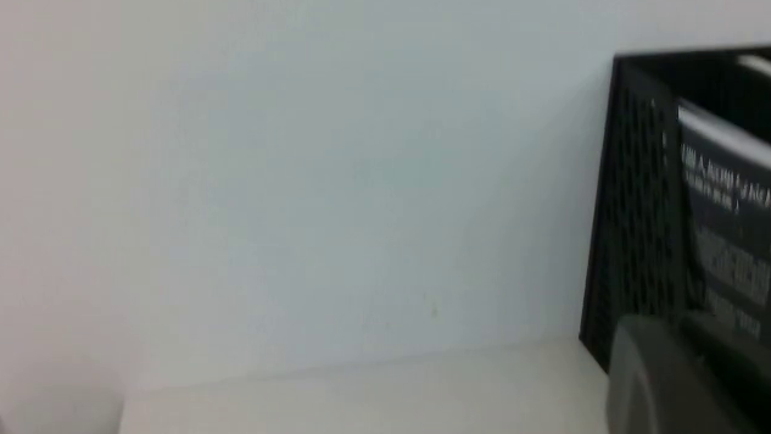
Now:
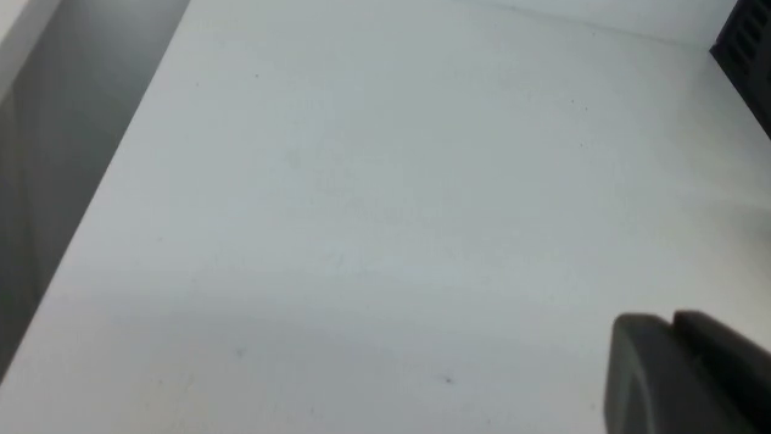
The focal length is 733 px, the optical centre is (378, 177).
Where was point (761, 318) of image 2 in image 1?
out of view
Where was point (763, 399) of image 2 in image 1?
on the gripper
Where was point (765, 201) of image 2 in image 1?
out of view
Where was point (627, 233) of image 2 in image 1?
out of view
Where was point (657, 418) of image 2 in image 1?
on the gripper
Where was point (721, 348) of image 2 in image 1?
on the gripper
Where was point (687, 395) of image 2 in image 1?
on the gripper
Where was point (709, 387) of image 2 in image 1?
on the gripper
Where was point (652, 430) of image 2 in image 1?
on the gripper
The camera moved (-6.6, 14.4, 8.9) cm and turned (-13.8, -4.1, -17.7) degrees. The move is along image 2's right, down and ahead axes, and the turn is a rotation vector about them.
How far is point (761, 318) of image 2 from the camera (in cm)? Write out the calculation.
Same point in image 1: out of view, so can't triangulate
Estimated depth ≈ 36.0 cm
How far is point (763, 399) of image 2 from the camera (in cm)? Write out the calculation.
Same point in image 1: it moves with the camera, so can't triangulate
Estimated depth ≈ 8.6 cm
